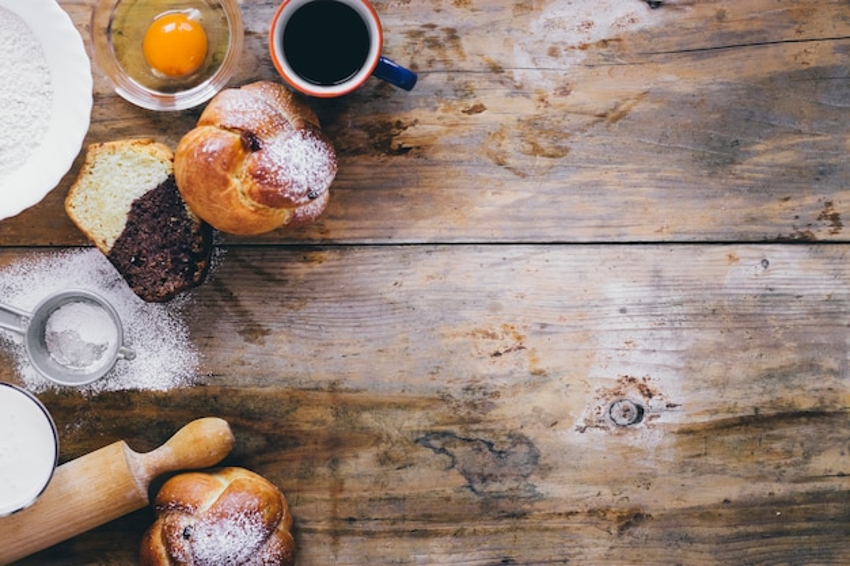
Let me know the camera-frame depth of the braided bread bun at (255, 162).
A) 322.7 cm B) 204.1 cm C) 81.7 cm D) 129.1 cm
C
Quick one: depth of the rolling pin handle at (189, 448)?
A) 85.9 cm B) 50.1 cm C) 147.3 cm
A
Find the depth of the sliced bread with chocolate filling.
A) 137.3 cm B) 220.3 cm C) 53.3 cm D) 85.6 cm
D
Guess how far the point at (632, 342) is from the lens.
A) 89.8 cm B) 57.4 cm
A
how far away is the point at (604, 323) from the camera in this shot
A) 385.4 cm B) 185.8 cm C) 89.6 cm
C
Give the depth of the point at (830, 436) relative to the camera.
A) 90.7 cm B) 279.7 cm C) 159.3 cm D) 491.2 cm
A
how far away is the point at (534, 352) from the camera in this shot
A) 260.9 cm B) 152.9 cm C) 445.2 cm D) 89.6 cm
D
